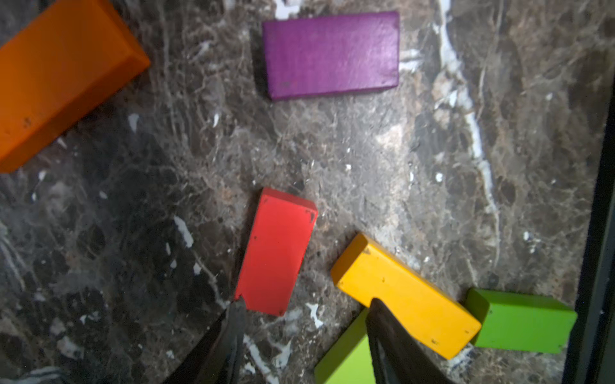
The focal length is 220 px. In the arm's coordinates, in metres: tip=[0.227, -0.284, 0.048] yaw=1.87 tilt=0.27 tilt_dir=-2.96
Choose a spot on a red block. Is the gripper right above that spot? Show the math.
Red block: pixel (285, 220)
Where the gripper would land: (300, 279)
Gap right in the image ≈ -0.008 m
Gap up in the image ≈ 0.032 m
Image right, in the arm's axes = (cos(yaw), sin(yaw)) = (cos(1.87), sin(1.87)) = (-0.295, 0.956)
Image up, in the arm's axes = (-sin(yaw), cos(yaw)) = (-0.956, -0.295)
Move = gap right * image right + gap up * image up = -0.008 * (-0.295, 0.956) + 0.032 * (-0.956, -0.295) = (-0.028, -0.017) m
Goal = tip + move = (0.227, -0.284) + (-0.028, -0.017) = (0.199, -0.301) m
Length of the move = sqrt((-0.028)^2 + (-0.017)^2) = 0.033 m
Lined up (within 0.02 m)? 0.033 >= 0.02, so no
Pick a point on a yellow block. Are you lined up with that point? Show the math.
Yellow block: pixel (370, 274)
Where the gripper would land: (300, 279)
Gap right in the image ≈ 0.037 m
Gap up in the image ≈ 0.002 m
Image right, in the arm's axes = (cos(yaw), sin(yaw)) = (cos(1.87), sin(1.87)) = (-0.295, 0.956)
Image up, in the arm's axes = (-sin(yaw), cos(yaw)) = (-0.956, -0.295)
Move = gap right * image right + gap up * image up = 0.037 * (-0.295, 0.956) + 0.002 * (-0.956, -0.295) = (-0.013, 0.035) m
Goal = tip + move = (0.227, -0.284) + (-0.013, 0.035) = (0.214, -0.249) m
Length of the move = sqrt((-0.013)^2 + 0.035^2) = 0.037 m
Lined up (within 0.02 m)? 0.037 >= 0.02, so no
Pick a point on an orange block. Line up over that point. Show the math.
Orange block: pixel (75, 55)
Where the gripper would land: (300, 279)
Gap right in the image ≈ -0.091 m
Gap up in the image ≈ 0.100 m
Image right, in the arm's axes = (cos(yaw), sin(yaw)) = (cos(1.87), sin(1.87)) = (-0.295, 0.956)
Image up, in the arm's axes = (-sin(yaw), cos(yaw)) = (-0.956, -0.295)
Move = gap right * image right + gap up * image up = -0.091 * (-0.295, 0.956) + 0.100 * (-0.956, -0.295) = (-0.069, -0.116) m
Goal = tip + move = (0.227, -0.284) + (-0.069, -0.116) = (0.158, -0.400) m
Length of the move = sqrt((-0.069)^2 + (-0.116)^2) = 0.135 m
Already lined up (within 0.02 m)? 0.135 >= 0.02, so no
